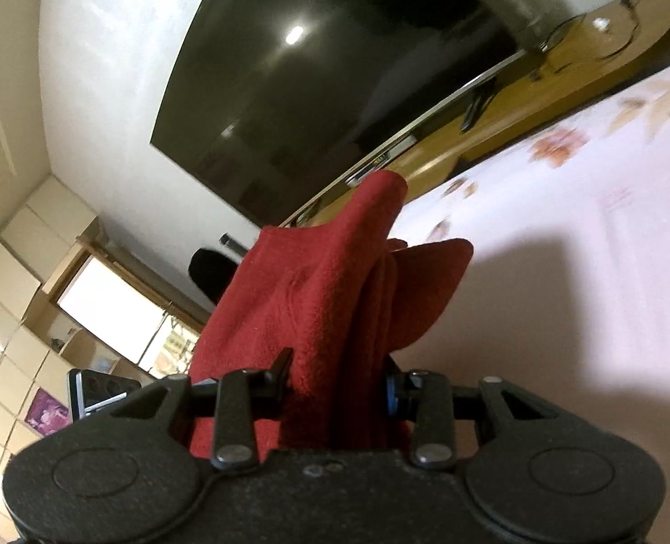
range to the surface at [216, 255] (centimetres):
216.0
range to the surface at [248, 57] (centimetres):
78.7
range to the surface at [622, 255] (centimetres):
15.1
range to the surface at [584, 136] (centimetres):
23.6
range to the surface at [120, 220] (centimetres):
240.4
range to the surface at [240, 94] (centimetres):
90.0
